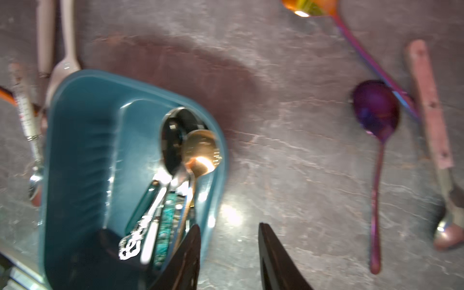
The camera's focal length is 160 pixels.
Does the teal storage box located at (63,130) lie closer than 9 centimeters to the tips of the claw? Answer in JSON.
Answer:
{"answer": false}
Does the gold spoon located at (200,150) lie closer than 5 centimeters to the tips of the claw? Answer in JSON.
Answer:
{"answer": false}
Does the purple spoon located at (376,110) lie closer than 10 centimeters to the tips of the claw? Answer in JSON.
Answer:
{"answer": false}
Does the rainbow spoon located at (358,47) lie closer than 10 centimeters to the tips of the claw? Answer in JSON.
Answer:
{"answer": false}
